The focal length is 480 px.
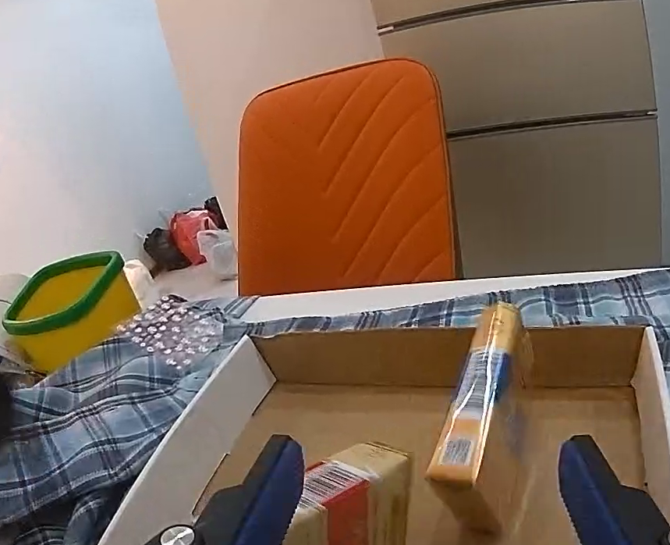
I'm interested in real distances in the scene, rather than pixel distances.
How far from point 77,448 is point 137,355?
11.0 cm

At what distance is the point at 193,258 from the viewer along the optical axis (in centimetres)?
285.0

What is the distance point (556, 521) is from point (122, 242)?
313.2 centimetres

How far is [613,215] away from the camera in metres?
0.873

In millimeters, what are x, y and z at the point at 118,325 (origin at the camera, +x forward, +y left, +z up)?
(402, 198, -42)

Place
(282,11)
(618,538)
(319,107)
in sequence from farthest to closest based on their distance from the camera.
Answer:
(282,11), (319,107), (618,538)

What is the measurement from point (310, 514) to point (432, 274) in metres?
0.407

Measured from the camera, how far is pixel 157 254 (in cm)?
298.6

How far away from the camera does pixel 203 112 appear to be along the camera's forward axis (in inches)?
66.49

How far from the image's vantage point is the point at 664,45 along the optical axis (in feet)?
3.428

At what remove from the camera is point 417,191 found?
1.672 feet

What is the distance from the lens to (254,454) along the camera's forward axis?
0.873ft

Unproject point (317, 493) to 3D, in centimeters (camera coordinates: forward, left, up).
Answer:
(14.0, 0.8, -6.9)

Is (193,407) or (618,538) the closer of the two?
(618,538)

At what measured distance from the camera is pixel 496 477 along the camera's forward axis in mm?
159

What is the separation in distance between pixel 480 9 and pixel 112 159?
104.13 inches

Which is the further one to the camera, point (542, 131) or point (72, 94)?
point (72, 94)

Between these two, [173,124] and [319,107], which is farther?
[173,124]

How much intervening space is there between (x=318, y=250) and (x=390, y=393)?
39.3 centimetres

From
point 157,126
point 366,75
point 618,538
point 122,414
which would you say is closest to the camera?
point 618,538

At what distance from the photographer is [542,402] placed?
228 millimetres

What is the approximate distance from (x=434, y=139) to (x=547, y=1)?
1.681 ft

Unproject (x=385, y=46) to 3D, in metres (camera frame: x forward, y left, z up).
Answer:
(0.880, -0.083, 0.452)
